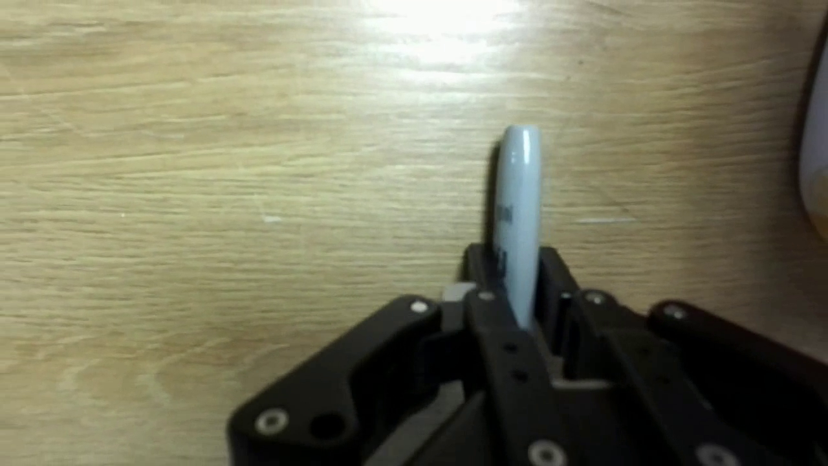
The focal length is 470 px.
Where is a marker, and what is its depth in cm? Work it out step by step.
Location: (517, 194)
Endpoints: (493, 225), (539, 227)
Size in pixels = sqrt((539 - 493)**2 + (227 - 225)**2) = 46 px
Real size ~ 1.5 cm
Depth = focal length * real size / size in pixels = 470 * 1.5 / 46 = 15.3 cm
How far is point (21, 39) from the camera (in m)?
0.162
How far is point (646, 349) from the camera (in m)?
0.099
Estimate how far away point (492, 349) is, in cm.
9.7
